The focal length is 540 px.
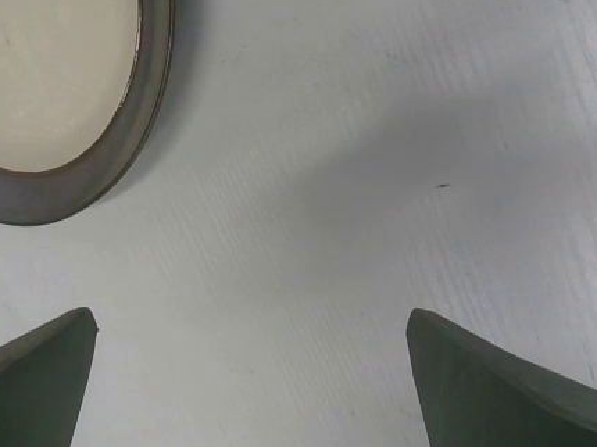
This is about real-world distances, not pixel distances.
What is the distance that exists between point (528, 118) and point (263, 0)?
0.117 metres

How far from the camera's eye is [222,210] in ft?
0.874

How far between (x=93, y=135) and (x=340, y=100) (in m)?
0.125

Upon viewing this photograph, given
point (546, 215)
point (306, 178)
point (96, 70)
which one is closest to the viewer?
point (546, 215)

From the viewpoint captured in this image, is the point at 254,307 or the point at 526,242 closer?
the point at 526,242

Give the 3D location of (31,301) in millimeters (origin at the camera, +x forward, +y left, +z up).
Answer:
(335, 174, -51)

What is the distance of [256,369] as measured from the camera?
0.284 m

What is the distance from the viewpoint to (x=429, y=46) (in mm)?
216

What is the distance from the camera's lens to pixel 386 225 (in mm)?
240

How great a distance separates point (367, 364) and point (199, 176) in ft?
0.402

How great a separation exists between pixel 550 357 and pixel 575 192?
0.227ft

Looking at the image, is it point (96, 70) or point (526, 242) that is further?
point (96, 70)

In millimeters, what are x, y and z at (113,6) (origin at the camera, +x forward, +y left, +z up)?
(257, 89, 103)

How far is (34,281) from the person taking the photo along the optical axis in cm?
32.9

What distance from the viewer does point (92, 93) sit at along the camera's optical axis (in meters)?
0.274

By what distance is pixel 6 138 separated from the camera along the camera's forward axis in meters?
0.293

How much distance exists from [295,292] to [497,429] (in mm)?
172

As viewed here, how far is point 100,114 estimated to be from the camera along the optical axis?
0.268 m

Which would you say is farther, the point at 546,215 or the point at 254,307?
the point at 254,307

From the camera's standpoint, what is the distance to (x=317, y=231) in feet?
0.826

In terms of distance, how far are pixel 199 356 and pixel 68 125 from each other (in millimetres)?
143

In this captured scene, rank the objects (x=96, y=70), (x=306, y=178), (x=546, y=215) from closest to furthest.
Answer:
(x=546, y=215)
(x=306, y=178)
(x=96, y=70)

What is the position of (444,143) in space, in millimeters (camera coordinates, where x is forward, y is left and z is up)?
(223, -58, 31)
